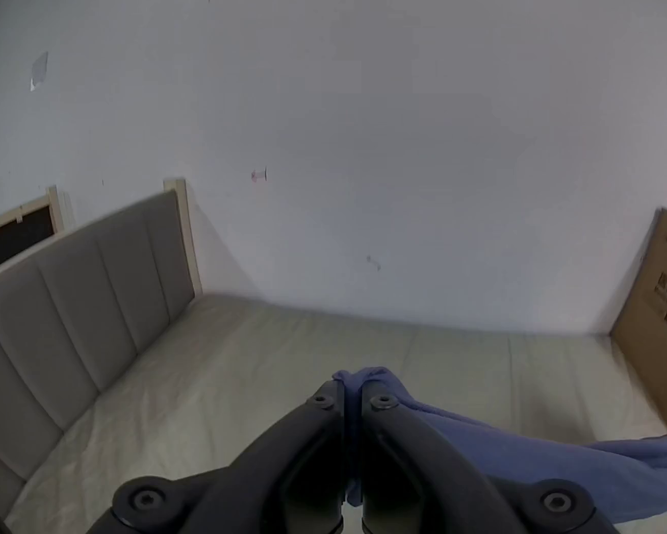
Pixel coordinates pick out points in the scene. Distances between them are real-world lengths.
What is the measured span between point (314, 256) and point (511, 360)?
2.054 ft

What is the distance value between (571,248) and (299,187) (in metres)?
0.796

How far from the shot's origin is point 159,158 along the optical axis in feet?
2.582

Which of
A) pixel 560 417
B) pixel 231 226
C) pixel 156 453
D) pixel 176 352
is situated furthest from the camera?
pixel 231 226

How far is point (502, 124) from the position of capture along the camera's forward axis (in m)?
0.558

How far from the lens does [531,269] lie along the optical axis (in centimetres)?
69.8

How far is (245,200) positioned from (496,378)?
2.711 ft

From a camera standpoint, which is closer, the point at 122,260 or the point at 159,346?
the point at 122,260

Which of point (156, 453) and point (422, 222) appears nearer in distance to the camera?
point (156, 453)

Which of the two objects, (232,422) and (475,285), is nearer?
(232,422)

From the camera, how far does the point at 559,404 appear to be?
503mm

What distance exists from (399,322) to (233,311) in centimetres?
49.8

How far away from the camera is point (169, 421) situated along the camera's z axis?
0.484 meters

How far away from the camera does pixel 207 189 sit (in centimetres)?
80.2

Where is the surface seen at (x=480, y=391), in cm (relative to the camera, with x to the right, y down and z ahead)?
(33.8, 29.6, 58.0)

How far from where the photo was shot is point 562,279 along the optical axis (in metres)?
0.686

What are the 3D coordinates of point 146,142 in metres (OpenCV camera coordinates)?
(-0.626, -0.400, 0.771)

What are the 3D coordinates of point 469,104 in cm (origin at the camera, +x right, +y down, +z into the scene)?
(31.5, -38.4, 55.8)

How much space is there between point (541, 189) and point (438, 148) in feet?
0.985

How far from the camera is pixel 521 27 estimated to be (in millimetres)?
429

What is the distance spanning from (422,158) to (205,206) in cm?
64.2

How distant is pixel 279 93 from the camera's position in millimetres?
641

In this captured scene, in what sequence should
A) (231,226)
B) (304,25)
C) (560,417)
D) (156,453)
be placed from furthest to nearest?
(231,226) > (304,25) > (560,417) > (156,453)
